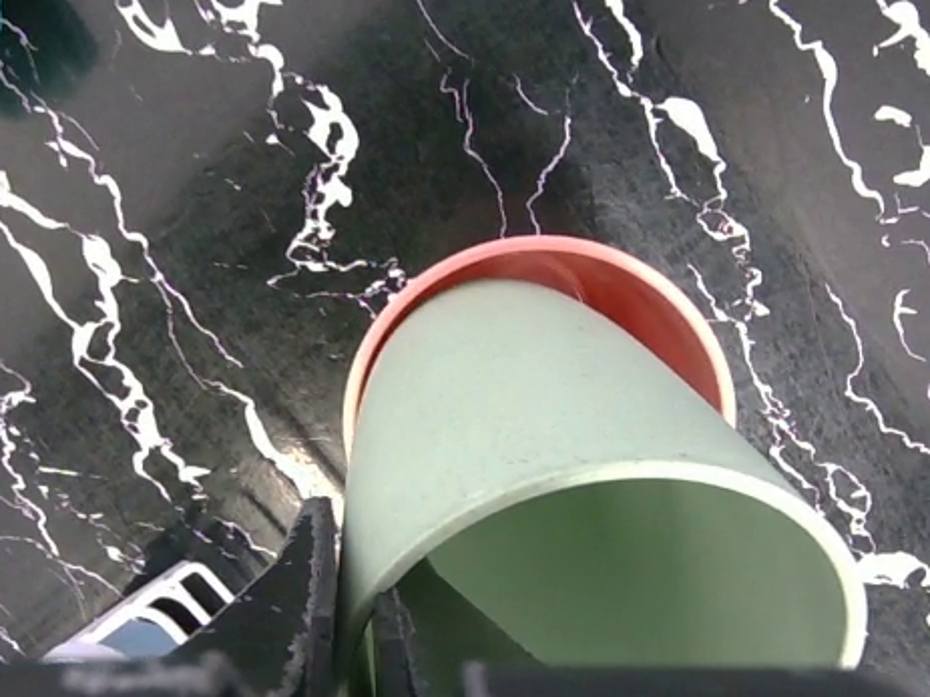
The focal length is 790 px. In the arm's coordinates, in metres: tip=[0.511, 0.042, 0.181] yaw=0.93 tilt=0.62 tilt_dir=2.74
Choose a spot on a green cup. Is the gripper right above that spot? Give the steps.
Green cup: at (579, 515)
Going straight down, the gripper lands at: (434, 362)
Offset right in the picture: about 0.045 m
Offset up in the picture: about -0.010 m
Picture right, in the arm's axes = (cos(yaw), sin(yaw)) = (cos(0.93), sin(0.93)) = (0.598, 0.802)
Picture up, in the arm's axes = (-sin(yaw), cos(yaw)) = (-0.802, 0.598)
Move = offset right * picture right + offset up * picture up = 0.045 * (0.598, 0.802) + (-0.010) * (-0.802, 0.598) = (0.035, 0.030) m
Goal = tip + move = (0.511, 0.042) + (0.035, 0.030) = (0.546, 0.072) m
Distance to move = sqrt(0.035^2 + 0.030^2) = 0.046 m
Lined up (within 0.02 m)? 0.046 >= 0.02, so no
